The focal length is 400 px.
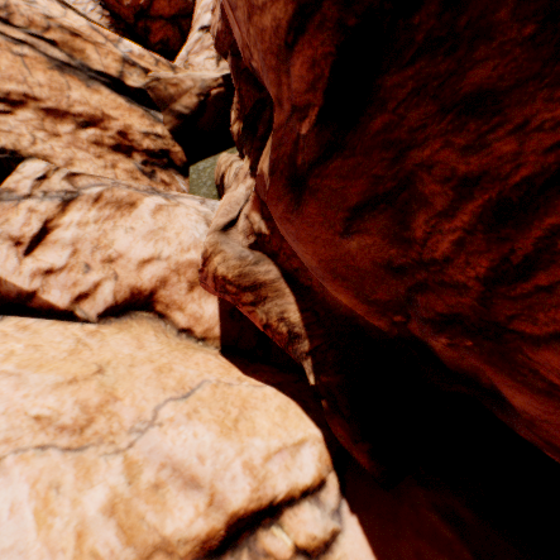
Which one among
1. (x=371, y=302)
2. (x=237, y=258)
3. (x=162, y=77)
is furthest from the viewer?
(x=162, y=77)

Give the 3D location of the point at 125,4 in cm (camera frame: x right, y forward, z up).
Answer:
(-1075, 2936, 1954)

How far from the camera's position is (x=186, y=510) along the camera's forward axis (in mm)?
6755

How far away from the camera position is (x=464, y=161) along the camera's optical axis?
3.37 m

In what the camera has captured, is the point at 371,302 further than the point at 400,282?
Yes

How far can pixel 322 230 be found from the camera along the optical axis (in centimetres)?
539

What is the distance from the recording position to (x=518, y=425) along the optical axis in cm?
465

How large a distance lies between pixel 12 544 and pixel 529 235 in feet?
26.9

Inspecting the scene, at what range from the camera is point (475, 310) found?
386cm

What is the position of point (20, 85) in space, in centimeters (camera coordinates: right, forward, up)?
(-931, 1567, 712)

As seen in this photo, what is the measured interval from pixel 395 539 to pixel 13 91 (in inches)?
708

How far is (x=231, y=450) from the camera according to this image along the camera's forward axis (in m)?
7.45

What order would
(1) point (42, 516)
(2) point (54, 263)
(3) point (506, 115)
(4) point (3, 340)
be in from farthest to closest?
1. (2) point (54, 263)
2. (4) point (3, 340)
3. (1) point (42, 516)
4. (3) point (506, 115)

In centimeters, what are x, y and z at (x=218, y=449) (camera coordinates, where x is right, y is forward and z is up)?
(-106, 750, -300)

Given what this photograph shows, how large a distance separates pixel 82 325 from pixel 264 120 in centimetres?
725

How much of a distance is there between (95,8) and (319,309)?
34.2 metres

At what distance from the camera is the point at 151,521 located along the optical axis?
665 centimetres

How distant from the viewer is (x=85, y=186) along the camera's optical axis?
13.0 meters

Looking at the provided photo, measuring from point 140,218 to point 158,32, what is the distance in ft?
79.1

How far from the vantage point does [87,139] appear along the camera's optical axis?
16469 millimetres

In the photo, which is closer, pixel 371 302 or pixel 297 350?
pixel 371 302

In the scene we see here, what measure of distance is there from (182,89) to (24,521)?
1801 centimetres

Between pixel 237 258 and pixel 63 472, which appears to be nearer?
pixel 63 472
